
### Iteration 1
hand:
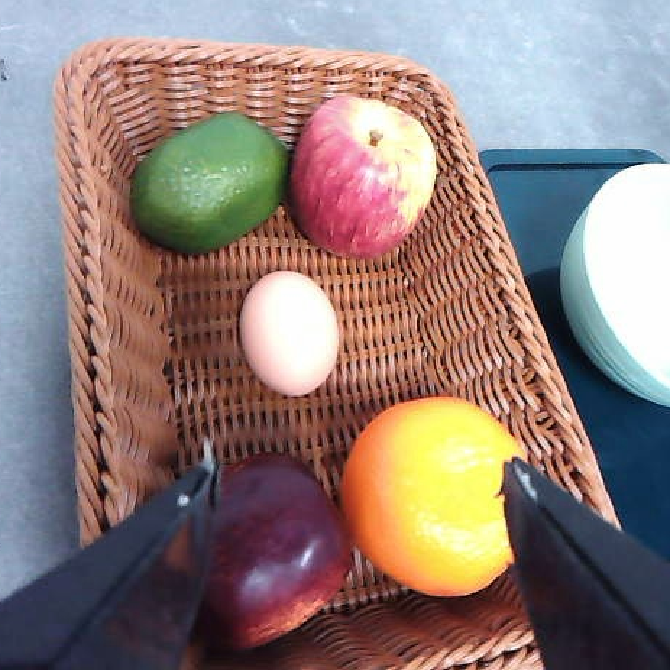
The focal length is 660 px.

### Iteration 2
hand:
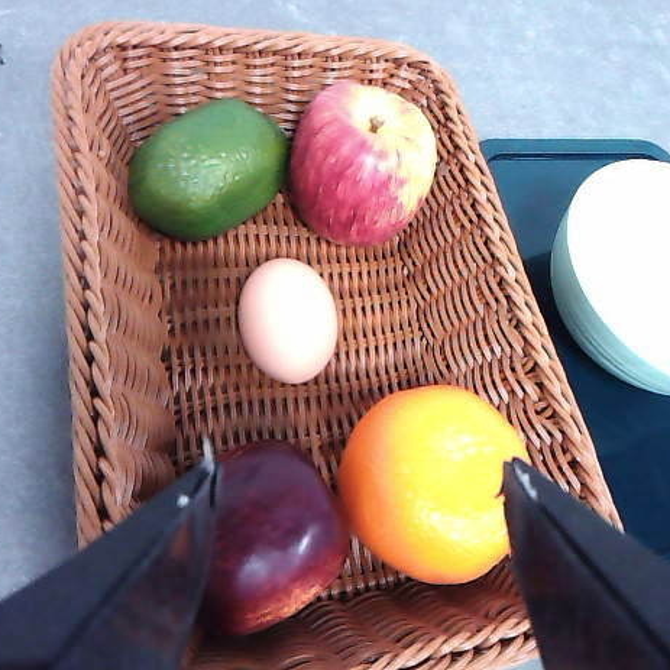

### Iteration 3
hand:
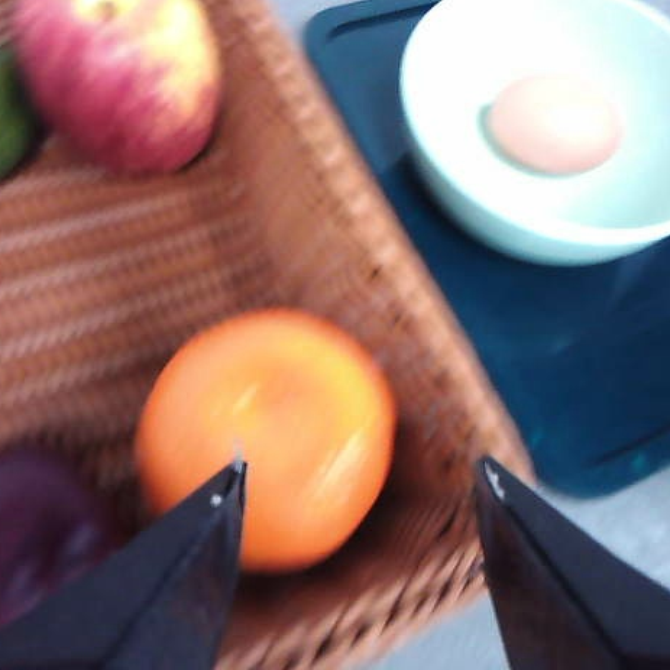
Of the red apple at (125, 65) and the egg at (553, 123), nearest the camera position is the red apple.
